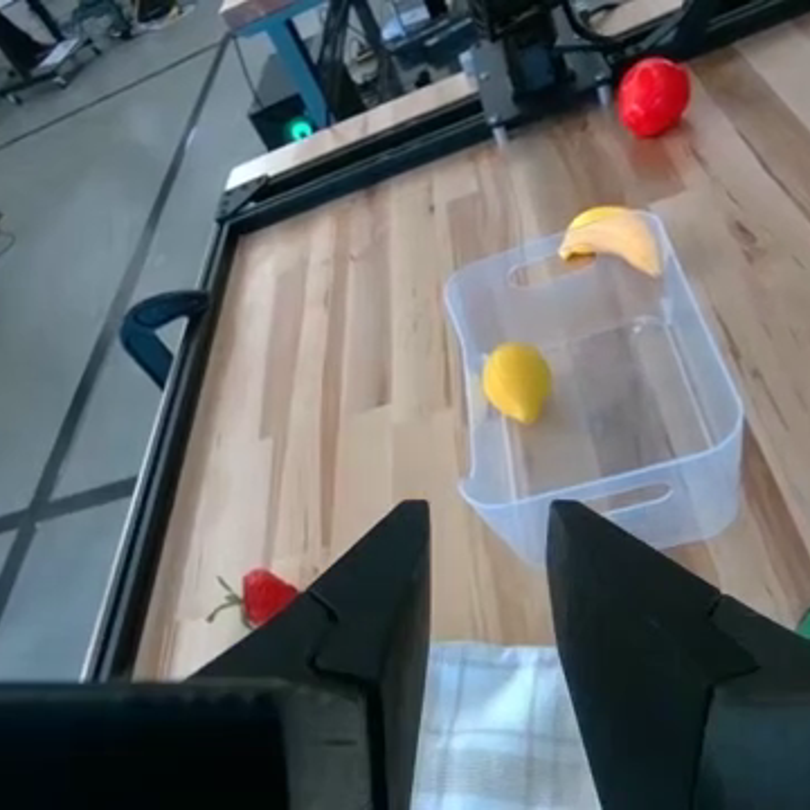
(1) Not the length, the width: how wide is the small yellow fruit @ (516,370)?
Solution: 4.4 centimeters
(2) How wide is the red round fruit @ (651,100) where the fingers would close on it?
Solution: 6.0 centimeters
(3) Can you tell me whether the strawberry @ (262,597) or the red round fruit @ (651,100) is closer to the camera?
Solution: The strawberry
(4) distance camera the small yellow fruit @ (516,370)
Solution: 47.3 centimeters
